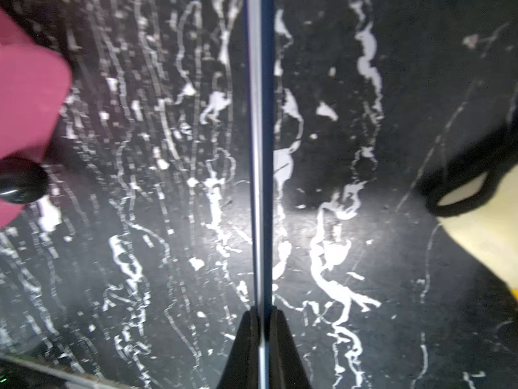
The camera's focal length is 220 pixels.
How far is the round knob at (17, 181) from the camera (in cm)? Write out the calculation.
True size: about 3.0 cm
Edge pixels: (14, 203), (21, 158)
Apparent size = sqrt((21 - 14)^2 + (203 - 158)^2) = 46 px
Depth = focal length * true size / apparent size = 220 * 3.0 / 46 = 14.3 cm
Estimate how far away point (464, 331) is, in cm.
13.1
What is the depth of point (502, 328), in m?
0.124
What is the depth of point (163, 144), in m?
0.141
